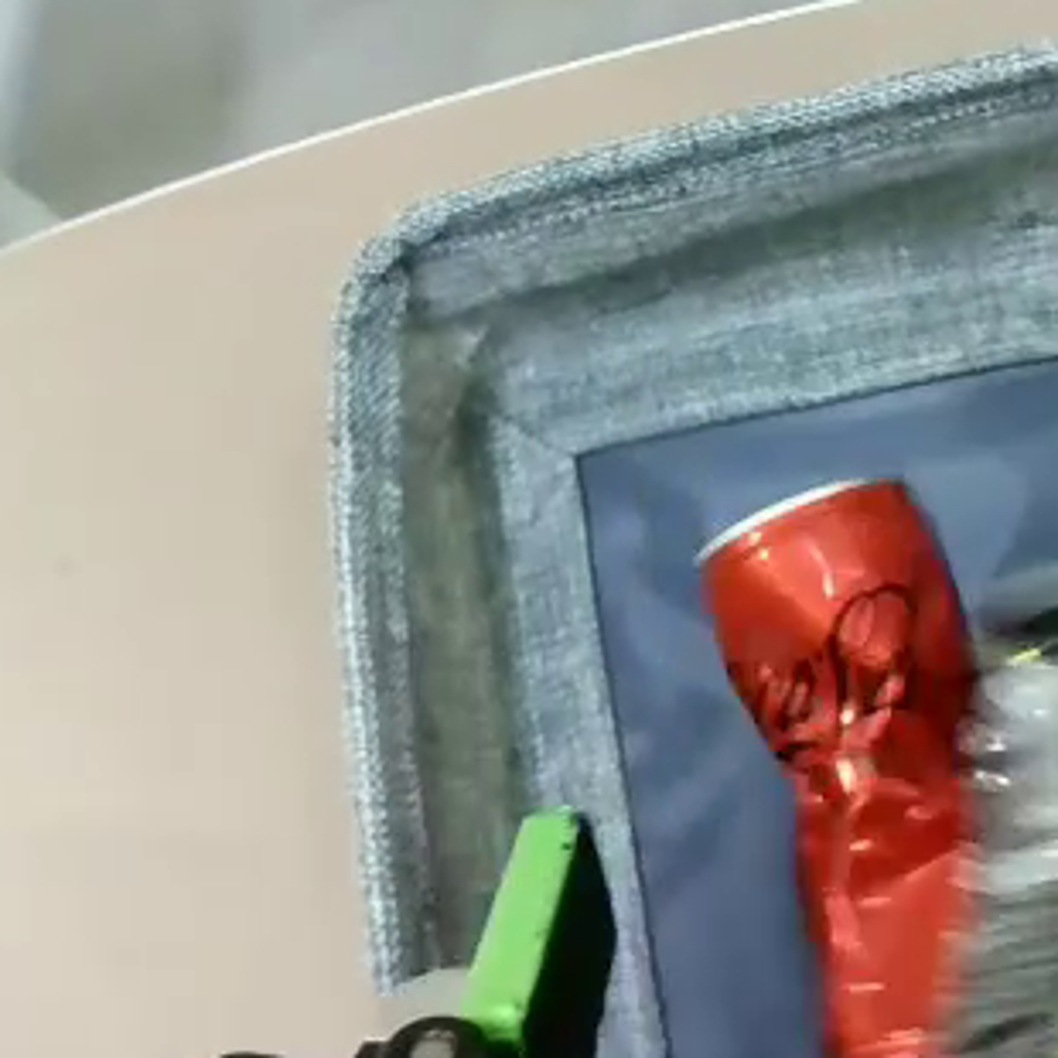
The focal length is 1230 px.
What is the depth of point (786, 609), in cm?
23.7
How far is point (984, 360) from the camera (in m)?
0.28
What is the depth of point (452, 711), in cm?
25.7
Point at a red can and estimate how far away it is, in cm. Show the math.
Location: (834, 602)
Edges: (805, 491), (939, 1010)
Span in pixels = √((939 - 805)² + (1010 - 491)²) = 536 px
Physical span ≈ 10.3 cm
Depth = focal length · physical span / span in pixels = 1230 · 10.3 / 536 = 23.6 cm
